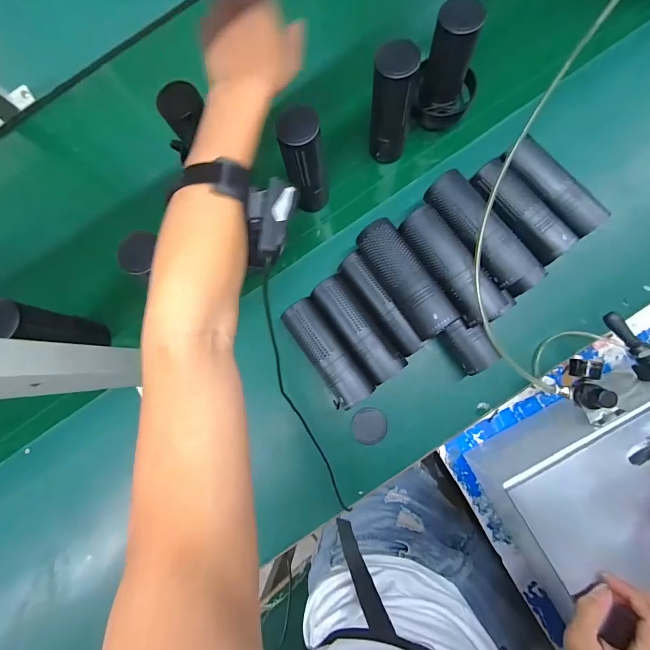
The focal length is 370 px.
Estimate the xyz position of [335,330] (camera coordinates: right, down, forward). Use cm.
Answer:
(1.4, 0.8, 50.9)

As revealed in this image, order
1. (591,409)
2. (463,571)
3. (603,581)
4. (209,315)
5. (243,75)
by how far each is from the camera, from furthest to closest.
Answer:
(463,571) > (591,409) > (603,581) > (243,75) > (209,315)

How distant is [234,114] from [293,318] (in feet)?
0.89

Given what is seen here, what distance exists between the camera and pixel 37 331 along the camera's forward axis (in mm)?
453

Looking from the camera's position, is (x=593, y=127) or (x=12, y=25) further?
(x=12, y=25)

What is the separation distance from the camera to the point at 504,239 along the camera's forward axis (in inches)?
17.92

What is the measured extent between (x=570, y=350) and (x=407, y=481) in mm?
314

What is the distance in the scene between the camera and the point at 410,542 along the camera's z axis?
51.5 centimetres

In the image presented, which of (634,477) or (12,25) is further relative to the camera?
(12,25)

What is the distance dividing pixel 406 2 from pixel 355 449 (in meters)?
0.76

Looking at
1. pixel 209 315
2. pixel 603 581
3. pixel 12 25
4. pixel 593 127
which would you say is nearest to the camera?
pixel 209 315

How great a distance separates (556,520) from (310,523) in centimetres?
30.6

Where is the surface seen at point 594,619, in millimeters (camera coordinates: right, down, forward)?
(249, 272, 340)

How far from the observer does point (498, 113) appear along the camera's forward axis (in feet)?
2.12

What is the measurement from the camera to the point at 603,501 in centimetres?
37.8

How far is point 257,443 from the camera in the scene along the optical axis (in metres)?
0.55

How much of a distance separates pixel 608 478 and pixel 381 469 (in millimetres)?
263

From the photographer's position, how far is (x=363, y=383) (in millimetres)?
500

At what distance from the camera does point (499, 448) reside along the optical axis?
580 millimetres

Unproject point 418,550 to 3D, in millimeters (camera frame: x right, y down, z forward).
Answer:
(130, 312, 510)

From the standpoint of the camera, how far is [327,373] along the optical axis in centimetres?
50.7

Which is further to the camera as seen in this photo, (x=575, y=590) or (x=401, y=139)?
(x=401, y=139)

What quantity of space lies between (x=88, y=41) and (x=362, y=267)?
995 millimetres
